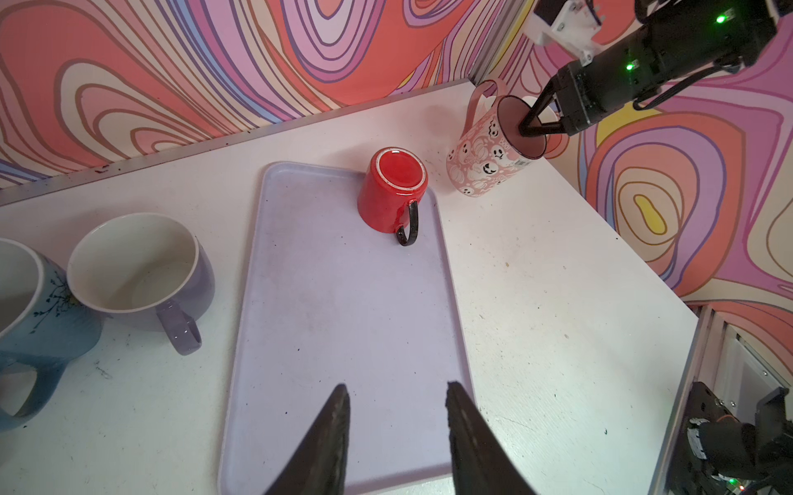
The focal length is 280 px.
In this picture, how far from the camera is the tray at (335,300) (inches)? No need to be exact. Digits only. 14
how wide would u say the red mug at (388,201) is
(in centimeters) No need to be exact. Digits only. 8
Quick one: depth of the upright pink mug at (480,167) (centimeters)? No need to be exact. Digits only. 38
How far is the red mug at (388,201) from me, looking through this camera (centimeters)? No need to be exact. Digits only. 37
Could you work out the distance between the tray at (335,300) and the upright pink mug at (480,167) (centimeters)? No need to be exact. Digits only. 26
